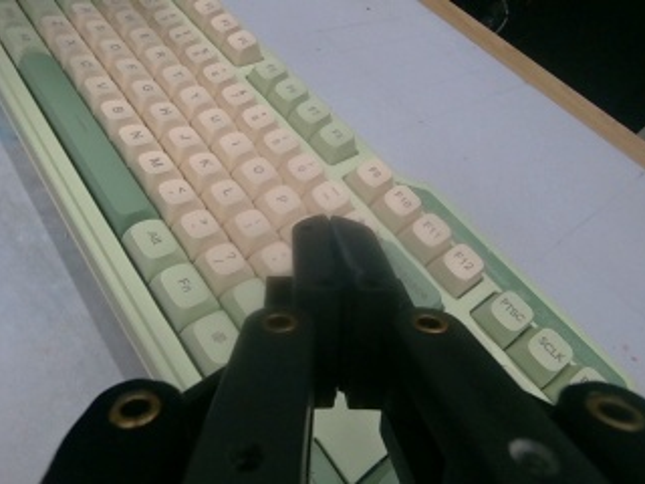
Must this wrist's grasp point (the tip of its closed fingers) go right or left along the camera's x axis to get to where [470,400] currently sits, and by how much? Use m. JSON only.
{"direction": "right", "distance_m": 0.018}

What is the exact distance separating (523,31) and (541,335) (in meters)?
1.89

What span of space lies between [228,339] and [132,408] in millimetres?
89

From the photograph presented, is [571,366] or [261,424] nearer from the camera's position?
[261,424]

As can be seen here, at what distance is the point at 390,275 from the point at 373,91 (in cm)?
26.4

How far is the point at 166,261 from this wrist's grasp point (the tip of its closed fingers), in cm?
7.6

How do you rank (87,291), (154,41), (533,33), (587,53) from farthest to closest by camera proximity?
(533,33), (587,53), (154,41), (87,291)

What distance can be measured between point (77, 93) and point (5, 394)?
0.14 metres

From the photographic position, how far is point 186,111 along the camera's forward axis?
0.695 ft

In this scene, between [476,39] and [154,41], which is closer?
[154,41]

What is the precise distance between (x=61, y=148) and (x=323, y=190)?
0.12 meters

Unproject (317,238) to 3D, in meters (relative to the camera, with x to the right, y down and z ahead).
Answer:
(-0.001, -0.001, 0.099)

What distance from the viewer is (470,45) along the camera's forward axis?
0.41 m

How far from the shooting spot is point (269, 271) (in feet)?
0.55

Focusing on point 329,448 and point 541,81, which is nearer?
point 329,448

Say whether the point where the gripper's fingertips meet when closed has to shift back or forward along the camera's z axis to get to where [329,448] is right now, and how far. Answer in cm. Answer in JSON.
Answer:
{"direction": "forward", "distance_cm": 2.9}

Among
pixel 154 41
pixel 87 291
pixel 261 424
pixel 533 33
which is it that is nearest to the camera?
pixel 261 424

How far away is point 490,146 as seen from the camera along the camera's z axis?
321mm

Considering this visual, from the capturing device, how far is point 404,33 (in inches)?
15.55

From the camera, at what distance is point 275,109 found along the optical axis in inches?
9.02

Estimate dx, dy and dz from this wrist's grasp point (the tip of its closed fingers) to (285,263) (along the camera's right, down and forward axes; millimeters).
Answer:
(-16, 2, 58)

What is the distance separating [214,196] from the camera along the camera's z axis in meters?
0.18

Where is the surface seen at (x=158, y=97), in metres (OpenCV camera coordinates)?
(-0.081, -0.071, 0.209)

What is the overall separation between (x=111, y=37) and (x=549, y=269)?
0.28m

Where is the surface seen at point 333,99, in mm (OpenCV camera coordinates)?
(7, -98, 303)

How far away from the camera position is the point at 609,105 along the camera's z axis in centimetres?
150.1

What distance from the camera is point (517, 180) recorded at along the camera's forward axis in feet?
1.00
